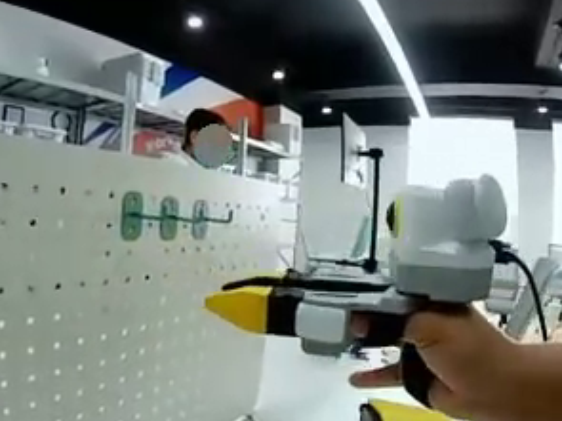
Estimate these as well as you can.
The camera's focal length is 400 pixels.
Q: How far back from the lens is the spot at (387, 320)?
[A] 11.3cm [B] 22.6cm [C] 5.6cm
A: B
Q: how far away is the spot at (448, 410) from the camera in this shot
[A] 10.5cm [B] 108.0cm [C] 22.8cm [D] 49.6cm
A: C
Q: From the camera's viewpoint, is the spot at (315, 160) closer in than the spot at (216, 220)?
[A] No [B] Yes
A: A
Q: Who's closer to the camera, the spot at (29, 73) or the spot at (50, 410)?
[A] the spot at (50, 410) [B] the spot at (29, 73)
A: A
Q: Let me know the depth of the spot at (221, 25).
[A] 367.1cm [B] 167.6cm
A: A
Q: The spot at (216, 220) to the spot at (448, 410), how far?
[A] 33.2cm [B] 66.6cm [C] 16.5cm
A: A
